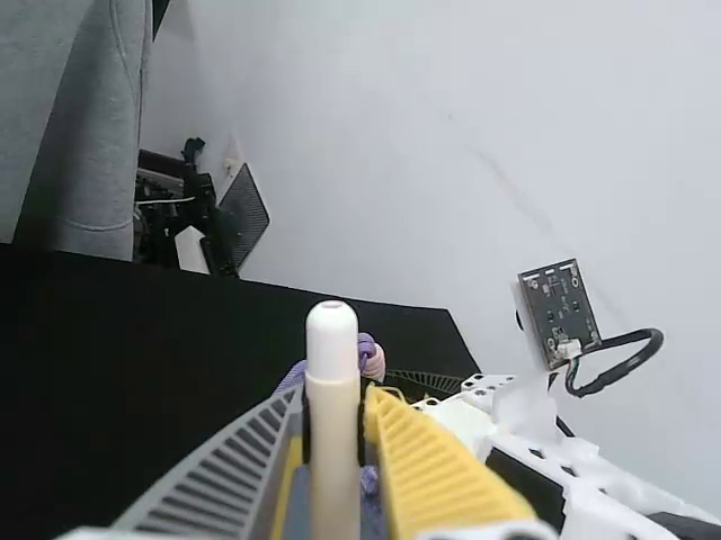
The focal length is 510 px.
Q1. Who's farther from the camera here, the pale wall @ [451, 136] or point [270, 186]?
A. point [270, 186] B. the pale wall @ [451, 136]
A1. A

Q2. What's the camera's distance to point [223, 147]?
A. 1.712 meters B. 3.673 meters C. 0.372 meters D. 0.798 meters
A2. A

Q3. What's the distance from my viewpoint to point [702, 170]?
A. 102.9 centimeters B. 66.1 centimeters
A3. B

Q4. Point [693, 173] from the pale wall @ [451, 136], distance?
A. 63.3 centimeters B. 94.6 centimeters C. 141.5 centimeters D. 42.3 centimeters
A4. D

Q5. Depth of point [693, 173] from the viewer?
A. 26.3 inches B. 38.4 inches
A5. A

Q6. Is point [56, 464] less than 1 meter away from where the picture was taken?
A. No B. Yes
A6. B

